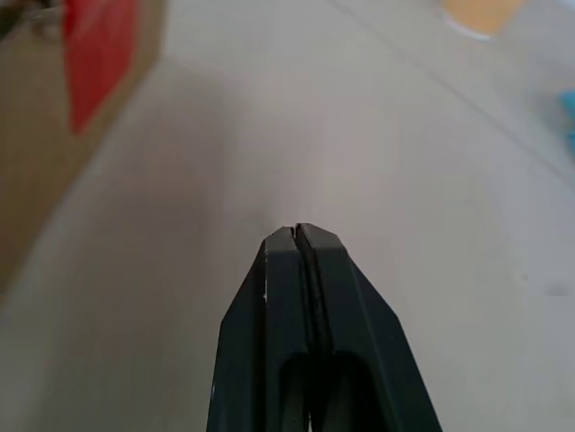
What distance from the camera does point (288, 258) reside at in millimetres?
73

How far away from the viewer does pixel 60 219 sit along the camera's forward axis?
119mm

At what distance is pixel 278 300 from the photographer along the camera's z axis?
6.4 centimetres

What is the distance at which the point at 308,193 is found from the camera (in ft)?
0.546

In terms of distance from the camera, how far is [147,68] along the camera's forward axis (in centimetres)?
15.8

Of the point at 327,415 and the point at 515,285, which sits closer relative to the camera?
the point at 327,415

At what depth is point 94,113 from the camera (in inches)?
4.87

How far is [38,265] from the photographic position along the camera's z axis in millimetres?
108

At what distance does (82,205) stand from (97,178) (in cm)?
1.2

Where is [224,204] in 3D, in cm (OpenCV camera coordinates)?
(-2.5, -0.5, 14.6)

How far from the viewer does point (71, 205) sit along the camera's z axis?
4.84 inches

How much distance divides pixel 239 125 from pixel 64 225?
8.8 cm

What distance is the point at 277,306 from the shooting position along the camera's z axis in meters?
0.063

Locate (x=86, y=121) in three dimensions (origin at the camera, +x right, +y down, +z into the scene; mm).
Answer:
(-65, -31, 119)

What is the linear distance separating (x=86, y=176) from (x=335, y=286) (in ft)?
0.345

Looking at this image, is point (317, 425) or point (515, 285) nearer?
point (317, 425)

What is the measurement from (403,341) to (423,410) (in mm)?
11

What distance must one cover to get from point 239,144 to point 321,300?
0.117 m

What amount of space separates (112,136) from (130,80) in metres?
0.023

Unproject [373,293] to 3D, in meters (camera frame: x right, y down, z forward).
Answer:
(0.016, 0.014, 0.069)

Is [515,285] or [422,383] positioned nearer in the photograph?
[422,383]
